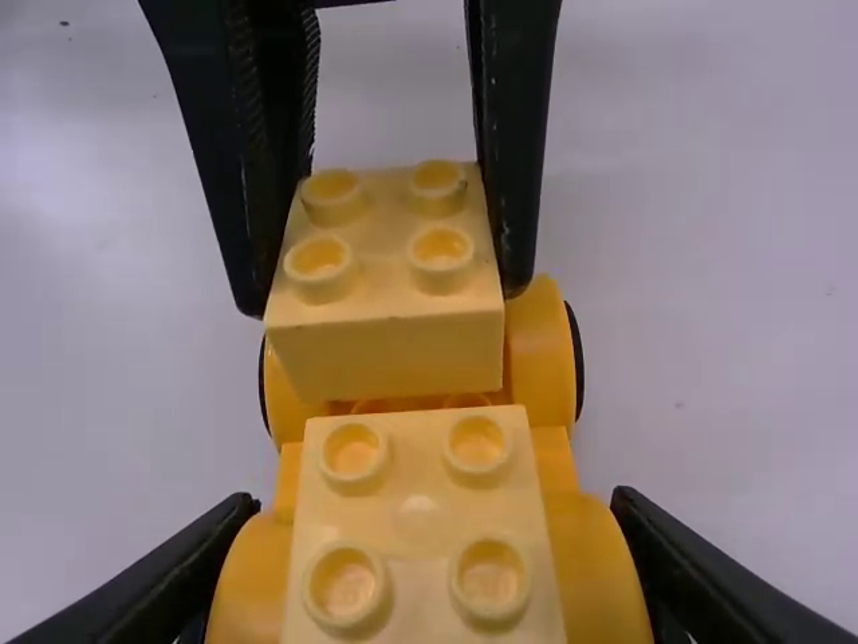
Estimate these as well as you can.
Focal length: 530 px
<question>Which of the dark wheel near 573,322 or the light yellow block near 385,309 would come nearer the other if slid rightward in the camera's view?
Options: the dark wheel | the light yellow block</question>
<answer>the light yellow block</answer>
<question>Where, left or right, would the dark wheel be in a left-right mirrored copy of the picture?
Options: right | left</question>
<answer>left</answer>
